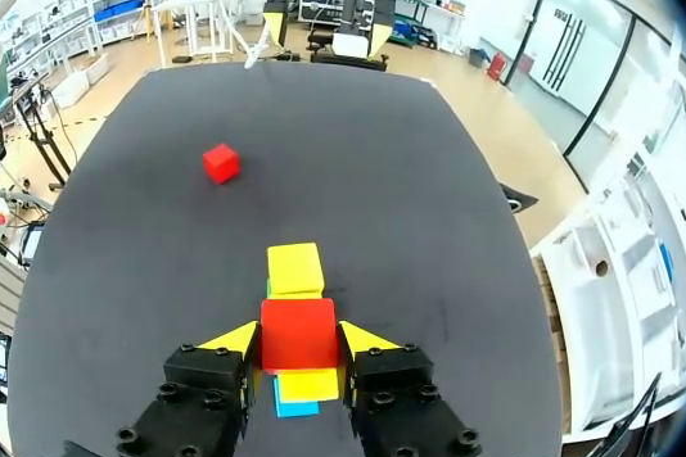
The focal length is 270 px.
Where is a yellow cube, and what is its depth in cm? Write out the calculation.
Position in the image: (296, 274)
Edge pixels: (268, 273), (321, 269)
Span in pixels = sqrt((321 - 268)**2 + (273 - 269)**2) = 53 px
Physical span ~ 3.1 cm
Distance = focal length * physical span / span in pixels = 270 * 3.1 / 53 = 15.8 cm
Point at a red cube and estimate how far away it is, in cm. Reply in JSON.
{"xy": [221, 164], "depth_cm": 28.5}
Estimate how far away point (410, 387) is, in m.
0.069
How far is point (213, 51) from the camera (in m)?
2.233
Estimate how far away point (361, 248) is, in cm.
27.4
